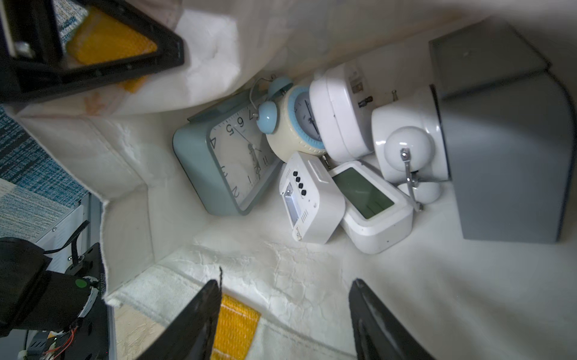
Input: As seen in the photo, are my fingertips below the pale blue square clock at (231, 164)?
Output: yes
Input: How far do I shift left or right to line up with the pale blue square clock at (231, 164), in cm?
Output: left 5.2 centimeters
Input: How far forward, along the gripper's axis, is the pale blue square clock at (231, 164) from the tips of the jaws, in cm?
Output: 11.3 centimeters
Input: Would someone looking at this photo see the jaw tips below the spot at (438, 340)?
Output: no
